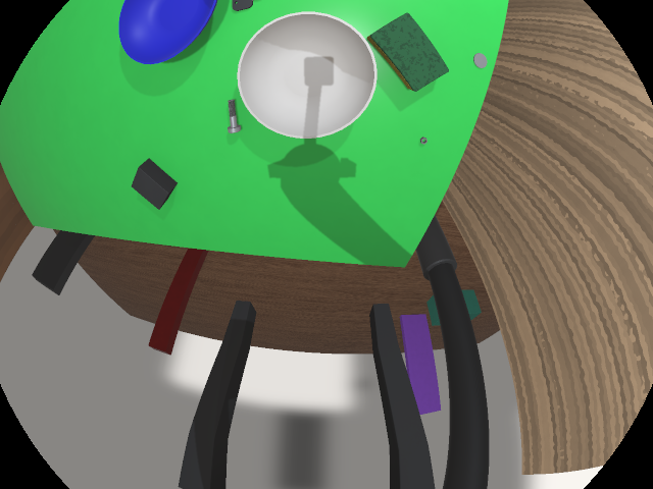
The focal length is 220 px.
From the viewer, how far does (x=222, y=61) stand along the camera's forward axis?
0.196 m

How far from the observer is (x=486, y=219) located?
1.696 ft

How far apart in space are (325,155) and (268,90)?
0.127m

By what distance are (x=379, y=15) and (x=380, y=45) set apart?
5.4 centimetres

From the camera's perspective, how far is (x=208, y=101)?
236 mm

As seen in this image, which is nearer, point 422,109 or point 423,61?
point 423,61

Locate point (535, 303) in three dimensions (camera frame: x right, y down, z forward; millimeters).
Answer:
(454, 128, 316)

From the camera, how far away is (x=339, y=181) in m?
0.342

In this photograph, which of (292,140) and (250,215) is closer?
(292,140)

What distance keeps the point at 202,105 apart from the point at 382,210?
34.3 cm

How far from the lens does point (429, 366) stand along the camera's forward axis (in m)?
2.215

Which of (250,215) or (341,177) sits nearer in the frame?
(341,177)

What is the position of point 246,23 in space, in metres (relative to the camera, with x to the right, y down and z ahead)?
(-0.099, -0.272, 0.161)

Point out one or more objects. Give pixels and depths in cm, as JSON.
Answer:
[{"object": "bolt", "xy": [233, 118], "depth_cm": 24.9}, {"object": "bowl", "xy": [307, 74], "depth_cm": 21.8}, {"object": "sponge", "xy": [409, 52], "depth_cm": 17.0}, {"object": "coin", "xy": [480, 60], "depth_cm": 17.2}, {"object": "box", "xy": [153, 183], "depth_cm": 29.4}]

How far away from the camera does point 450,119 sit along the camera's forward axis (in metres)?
0.250

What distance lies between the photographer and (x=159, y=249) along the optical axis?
6.015ft

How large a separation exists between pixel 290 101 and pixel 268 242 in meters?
0.287

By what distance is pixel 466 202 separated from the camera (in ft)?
2.009
